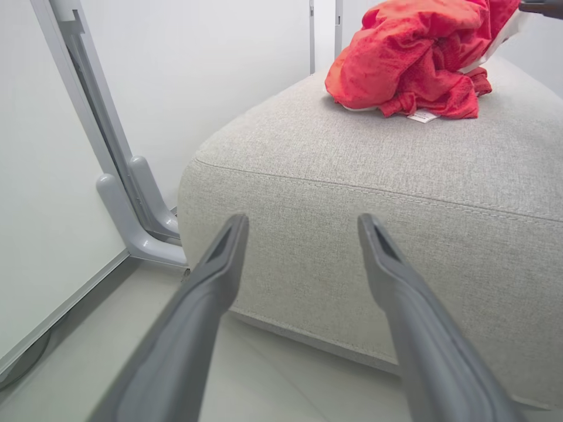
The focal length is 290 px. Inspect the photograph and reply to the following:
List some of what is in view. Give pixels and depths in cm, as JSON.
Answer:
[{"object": "seat", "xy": [406, 175], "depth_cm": 25.6}]

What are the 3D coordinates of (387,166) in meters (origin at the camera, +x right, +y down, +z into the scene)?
(0.102, -0.043, 0.266)

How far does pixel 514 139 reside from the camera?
25.9 centimetres

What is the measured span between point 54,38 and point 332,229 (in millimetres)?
499

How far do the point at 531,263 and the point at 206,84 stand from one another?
756 millimetres

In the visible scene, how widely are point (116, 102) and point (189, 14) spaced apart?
0.280 m

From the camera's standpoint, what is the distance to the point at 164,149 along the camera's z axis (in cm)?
67.0

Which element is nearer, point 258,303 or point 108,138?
point 258,303

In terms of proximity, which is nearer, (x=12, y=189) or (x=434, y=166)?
(x=434, y=166)

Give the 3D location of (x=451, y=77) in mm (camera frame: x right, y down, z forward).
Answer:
(188, -148, 291)

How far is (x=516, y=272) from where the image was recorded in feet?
0.701

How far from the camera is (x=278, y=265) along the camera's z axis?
326 millimetres

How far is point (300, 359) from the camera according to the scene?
47.5 centimetres

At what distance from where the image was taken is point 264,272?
1.126 ft

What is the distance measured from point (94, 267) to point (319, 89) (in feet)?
1.709

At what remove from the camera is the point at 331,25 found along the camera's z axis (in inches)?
47.75

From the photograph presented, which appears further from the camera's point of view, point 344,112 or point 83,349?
point 83,349

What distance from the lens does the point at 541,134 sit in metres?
0.261
